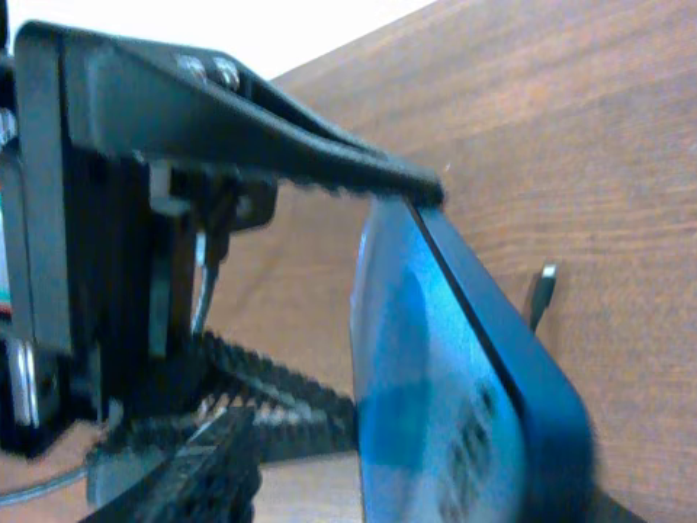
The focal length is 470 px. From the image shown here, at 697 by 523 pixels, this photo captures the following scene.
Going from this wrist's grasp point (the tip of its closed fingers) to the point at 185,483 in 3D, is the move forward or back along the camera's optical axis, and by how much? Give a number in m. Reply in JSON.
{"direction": "back", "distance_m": 0.030}

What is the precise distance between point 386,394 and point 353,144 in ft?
0.208

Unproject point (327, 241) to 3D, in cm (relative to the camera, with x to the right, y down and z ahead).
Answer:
(-1.7, -1.6, 39.2)

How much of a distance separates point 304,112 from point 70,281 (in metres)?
0.070

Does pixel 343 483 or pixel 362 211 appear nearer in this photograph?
pixel 343 483

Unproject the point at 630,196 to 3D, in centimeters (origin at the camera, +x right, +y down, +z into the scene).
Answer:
(15.8, -3.6, 25.4)

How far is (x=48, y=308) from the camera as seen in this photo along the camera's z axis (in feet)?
0.346

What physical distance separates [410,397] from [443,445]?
0.022 metres

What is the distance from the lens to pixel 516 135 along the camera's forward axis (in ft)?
1.026

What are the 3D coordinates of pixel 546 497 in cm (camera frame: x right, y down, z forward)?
(1.8, 2.1, 4.2)

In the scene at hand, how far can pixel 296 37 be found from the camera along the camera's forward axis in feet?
1.537

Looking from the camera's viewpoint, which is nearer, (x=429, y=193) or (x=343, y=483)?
(x=429, y=193)

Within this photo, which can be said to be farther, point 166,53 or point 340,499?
point 340,499

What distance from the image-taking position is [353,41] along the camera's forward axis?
1.504 ft

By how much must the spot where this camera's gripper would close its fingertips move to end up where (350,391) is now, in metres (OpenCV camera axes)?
(-0.003, 0.056, 0.233)

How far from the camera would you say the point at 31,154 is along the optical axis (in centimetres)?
9.2

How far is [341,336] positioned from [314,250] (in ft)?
0.276

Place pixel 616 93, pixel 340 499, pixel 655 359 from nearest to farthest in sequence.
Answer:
pixel 655 359, pixel 616 93, pixel 340 499

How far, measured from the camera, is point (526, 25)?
33.6 centimetres

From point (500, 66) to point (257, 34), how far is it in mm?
254

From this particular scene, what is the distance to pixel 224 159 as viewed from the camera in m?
0.097

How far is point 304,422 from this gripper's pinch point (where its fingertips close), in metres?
0.054

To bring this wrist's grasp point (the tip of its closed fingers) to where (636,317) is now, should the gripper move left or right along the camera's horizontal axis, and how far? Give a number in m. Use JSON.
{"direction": "right", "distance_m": 0.144}

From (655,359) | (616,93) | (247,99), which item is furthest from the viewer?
(616,93)

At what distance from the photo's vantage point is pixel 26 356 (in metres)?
0.118

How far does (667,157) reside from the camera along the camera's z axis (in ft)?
0.817

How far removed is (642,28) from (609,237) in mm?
139
